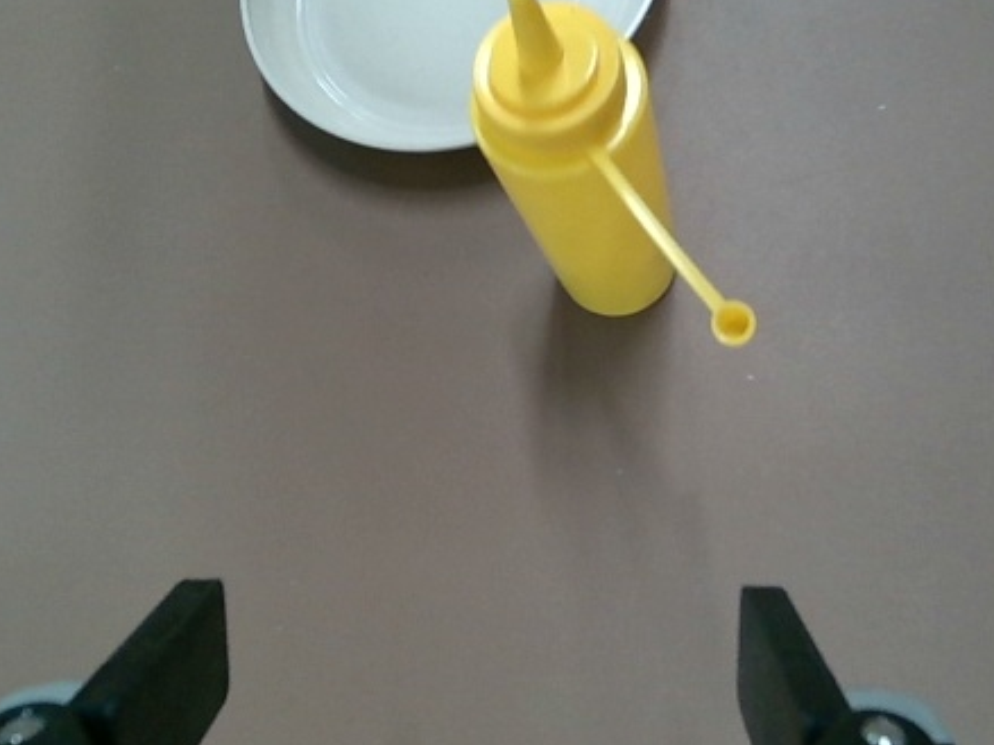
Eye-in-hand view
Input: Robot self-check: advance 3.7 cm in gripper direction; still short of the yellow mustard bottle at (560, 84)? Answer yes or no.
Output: yes
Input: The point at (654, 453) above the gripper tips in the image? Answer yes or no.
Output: yes
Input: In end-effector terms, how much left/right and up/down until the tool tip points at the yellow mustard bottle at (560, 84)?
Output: right: 1.4 cm / up: 10.2 cm
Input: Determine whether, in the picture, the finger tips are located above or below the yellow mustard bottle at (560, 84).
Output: below
